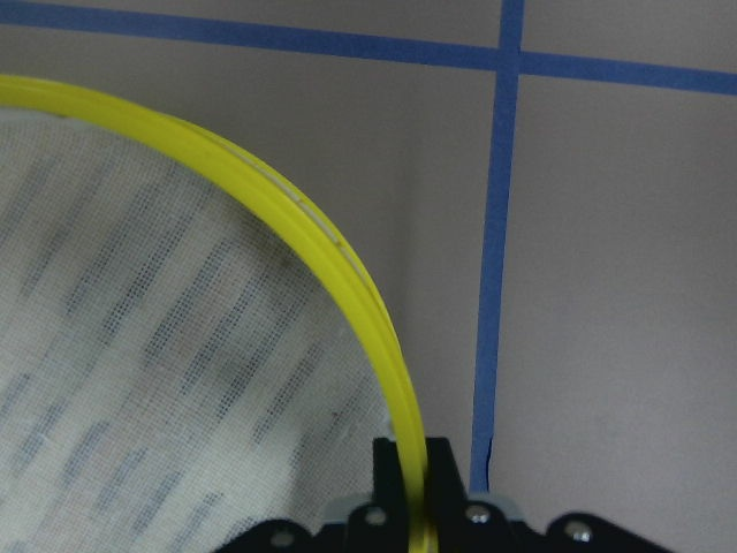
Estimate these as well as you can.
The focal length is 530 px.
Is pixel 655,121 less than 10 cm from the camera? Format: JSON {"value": false}
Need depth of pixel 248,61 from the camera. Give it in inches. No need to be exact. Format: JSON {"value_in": 9}
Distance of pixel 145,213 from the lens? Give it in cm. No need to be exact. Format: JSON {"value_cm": 16}
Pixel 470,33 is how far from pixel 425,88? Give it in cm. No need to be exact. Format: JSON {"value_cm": 3}
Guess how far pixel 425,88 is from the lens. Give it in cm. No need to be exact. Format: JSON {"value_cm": 23}
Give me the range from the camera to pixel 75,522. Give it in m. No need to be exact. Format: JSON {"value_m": 0.17}
